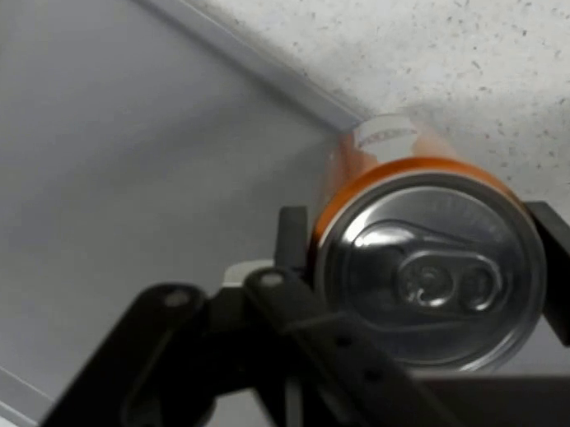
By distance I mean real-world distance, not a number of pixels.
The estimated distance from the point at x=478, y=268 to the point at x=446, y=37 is one hundred forty-six millimetres.
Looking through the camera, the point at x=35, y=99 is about three hundred eleven millimetres away.
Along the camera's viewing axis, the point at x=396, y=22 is two hundred fifty-eight millimetres out.
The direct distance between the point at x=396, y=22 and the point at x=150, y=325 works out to one hundred ninety-five millimetres.
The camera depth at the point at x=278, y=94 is two hundred eighty millimetres.
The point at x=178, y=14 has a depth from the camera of two hundred fifty-nine millimetres.
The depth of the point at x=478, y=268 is one hundred forty-four millimetres.
